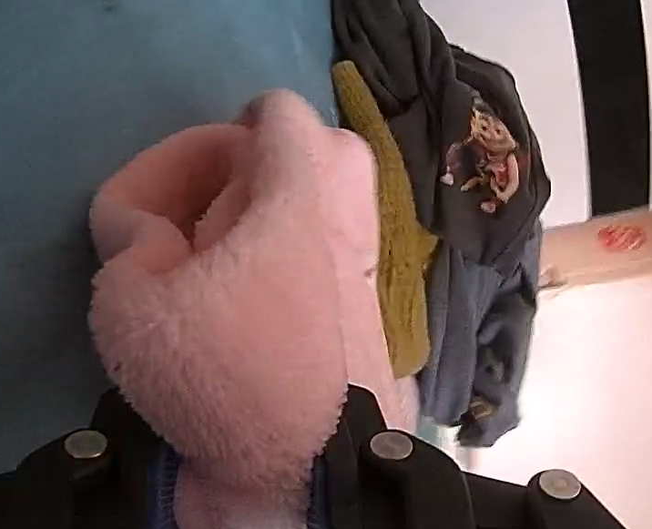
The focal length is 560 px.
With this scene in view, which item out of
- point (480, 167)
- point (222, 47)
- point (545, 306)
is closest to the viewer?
point (222, 47)

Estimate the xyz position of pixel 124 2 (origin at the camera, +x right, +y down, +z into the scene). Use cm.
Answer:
(-6.6, -8.8, 16.5)

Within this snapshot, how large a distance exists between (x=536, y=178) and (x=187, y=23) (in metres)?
0.346

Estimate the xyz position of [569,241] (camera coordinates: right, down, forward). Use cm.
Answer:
(165.8, -10.9, 355.5)

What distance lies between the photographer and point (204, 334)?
0.268 feet

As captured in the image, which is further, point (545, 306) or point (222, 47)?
point (545, 306)

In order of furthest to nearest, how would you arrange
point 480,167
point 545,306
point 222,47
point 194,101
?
point 545,306
point 480,167
point 222,47
point 194,101

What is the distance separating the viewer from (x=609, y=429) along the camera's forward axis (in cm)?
258.1

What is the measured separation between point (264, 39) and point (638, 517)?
9.214 feet

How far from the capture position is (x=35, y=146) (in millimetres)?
120

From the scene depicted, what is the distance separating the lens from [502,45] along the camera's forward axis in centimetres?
176.9

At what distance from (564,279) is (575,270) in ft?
0.368

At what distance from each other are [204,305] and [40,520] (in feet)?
0.130

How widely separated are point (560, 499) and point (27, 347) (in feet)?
0.356

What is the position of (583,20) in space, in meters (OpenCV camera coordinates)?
(0.922, -0.789, 1.660)

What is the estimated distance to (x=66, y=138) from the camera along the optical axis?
0.432 ft

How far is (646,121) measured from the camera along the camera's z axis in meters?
1.841

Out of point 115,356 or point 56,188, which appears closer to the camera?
point 115,356

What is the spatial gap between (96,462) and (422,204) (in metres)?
0.426

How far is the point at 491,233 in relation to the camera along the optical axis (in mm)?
479

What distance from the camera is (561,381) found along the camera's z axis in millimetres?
2889

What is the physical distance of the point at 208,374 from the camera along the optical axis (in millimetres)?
82

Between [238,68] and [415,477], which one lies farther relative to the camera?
[238,68]
